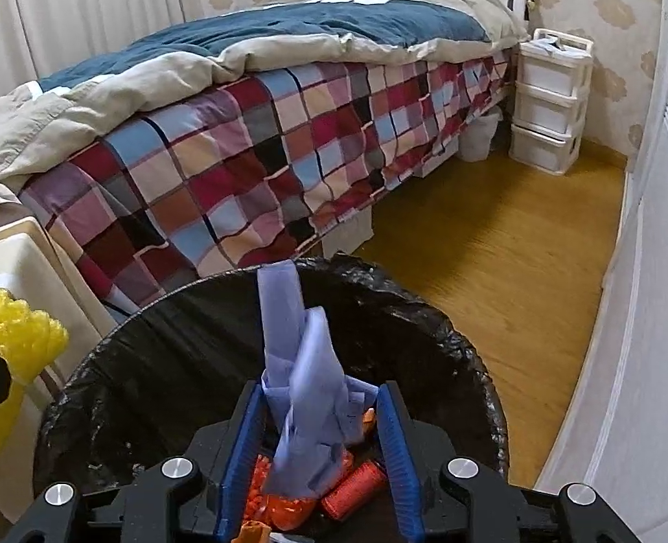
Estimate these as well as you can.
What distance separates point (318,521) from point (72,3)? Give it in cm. ~230.7 cm
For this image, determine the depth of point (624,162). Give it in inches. I'd estimate 57.4 in.
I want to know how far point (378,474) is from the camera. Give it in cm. About 24.8 cm.
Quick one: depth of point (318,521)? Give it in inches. Roughly 9.3 in from the viewpoint.
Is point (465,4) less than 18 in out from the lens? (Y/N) N
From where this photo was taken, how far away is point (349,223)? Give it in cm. 109.8 cm or so.
